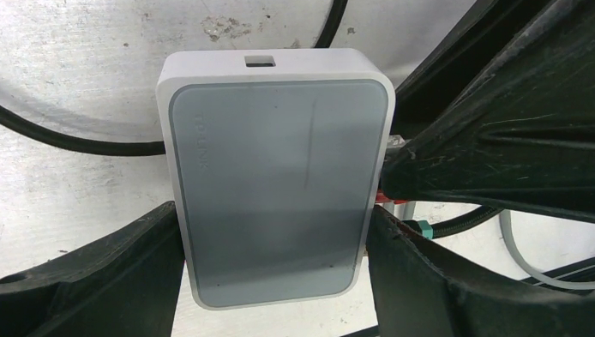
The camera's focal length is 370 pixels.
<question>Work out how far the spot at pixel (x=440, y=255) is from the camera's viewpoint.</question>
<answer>About 92 mm.</answer>
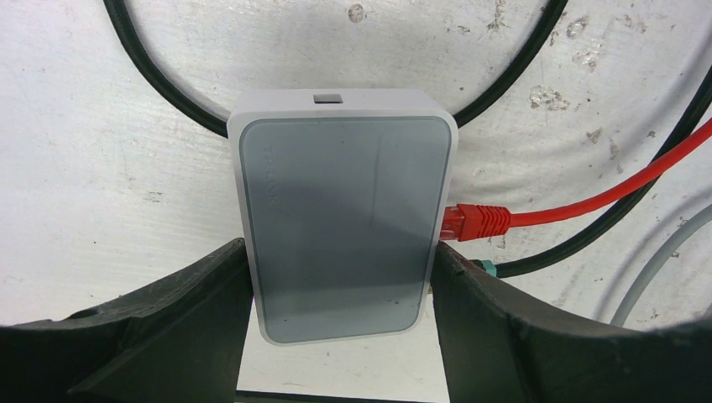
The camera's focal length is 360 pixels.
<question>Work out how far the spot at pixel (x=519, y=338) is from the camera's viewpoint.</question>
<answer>About 65 mm.</answer>
